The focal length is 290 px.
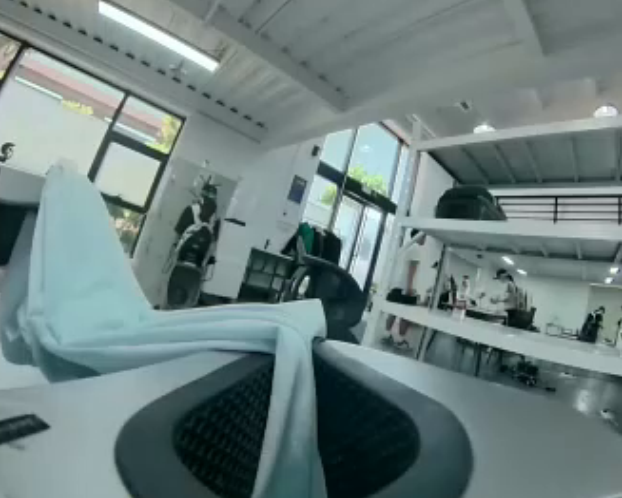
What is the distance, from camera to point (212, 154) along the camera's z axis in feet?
12.671

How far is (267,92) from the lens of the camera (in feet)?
10.176

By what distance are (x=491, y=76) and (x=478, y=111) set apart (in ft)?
15.790

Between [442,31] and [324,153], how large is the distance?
12.631 feet

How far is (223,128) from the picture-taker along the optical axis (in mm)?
3887

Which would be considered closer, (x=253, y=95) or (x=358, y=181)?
(x=253, y=95)

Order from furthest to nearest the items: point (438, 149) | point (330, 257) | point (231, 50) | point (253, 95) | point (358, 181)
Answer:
1. point (358, 181)
2. point (330, 257)
3. point (253, 95)
4. point (231, 50)
5. point (438, 149)

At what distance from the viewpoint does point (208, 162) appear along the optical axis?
12.356ft

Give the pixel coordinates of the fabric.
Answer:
(271,466)

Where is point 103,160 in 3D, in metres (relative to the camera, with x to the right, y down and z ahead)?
(-2.845, -1.097, 3.278)

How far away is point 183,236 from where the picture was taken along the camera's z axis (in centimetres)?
267.2

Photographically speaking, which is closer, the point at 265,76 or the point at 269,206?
the point at 265,76

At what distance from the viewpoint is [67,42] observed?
235.3 cm

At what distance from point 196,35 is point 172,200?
6.466 feet

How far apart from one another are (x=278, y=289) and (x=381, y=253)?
3.044m

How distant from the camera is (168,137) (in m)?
3.725

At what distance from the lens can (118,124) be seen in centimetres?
327.8

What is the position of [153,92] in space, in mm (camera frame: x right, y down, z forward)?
(-2199, -2077, 3247)
